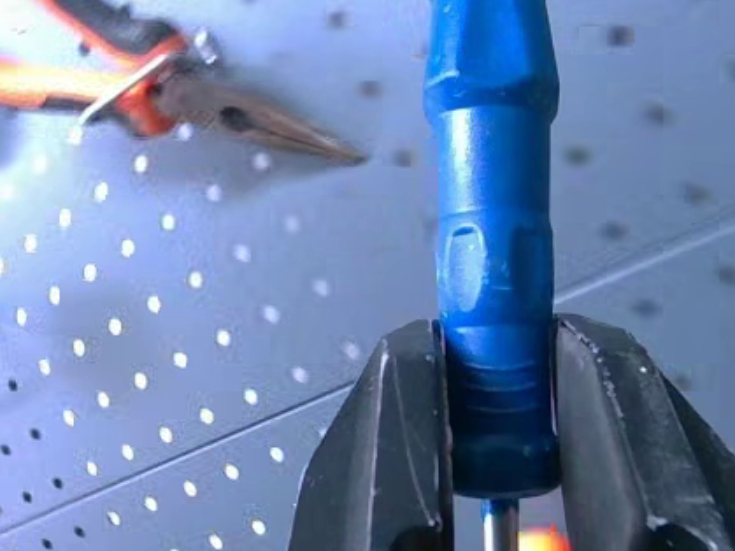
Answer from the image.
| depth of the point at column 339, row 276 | 23.7 cm |
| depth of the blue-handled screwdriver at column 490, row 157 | 9.7 cm |
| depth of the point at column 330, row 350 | 24.5 cm |
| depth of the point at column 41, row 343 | 31.9 cm |
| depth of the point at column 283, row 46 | 23.0 cm |
